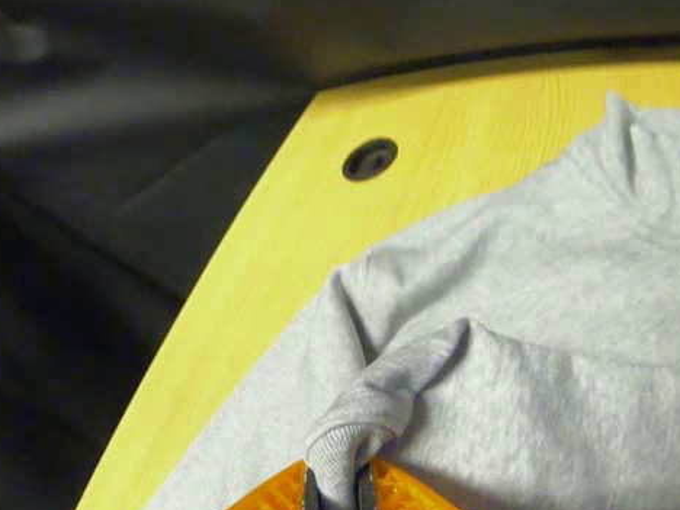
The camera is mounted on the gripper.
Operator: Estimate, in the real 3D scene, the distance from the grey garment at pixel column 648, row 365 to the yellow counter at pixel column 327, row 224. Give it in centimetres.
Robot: ~29.4 centimetres
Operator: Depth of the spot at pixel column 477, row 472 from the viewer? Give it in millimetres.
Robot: ~156 millimetres
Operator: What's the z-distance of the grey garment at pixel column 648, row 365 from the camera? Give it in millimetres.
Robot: ~180 millimetres
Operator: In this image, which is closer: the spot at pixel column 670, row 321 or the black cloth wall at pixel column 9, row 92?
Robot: the spot at pixel column 670, row 321
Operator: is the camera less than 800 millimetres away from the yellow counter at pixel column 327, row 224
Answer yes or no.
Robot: yes
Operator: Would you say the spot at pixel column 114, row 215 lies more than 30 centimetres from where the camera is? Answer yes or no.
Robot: yes
